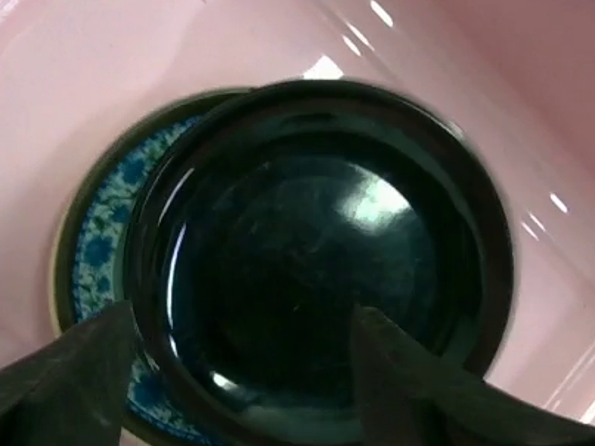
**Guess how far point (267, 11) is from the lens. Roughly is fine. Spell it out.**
Twenty-five centimetres.

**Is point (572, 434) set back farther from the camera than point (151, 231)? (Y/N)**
N.

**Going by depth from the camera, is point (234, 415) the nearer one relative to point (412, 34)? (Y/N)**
Y.

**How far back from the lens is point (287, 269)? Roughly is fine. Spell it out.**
Twenty-two centimetres.

